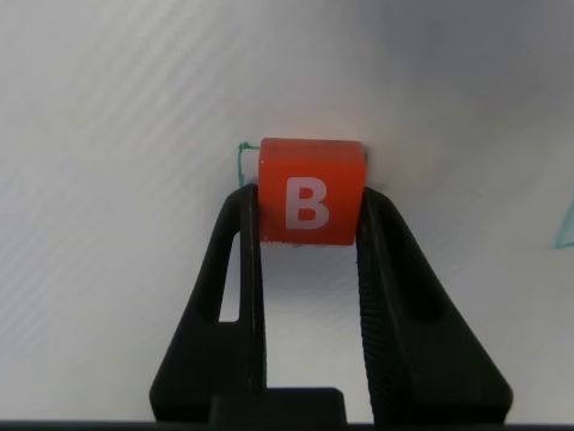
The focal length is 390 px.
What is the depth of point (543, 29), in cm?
9.9
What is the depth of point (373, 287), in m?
0.094
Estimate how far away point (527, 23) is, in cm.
9.8
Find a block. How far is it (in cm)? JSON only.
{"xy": [311, 177], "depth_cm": 10.9}
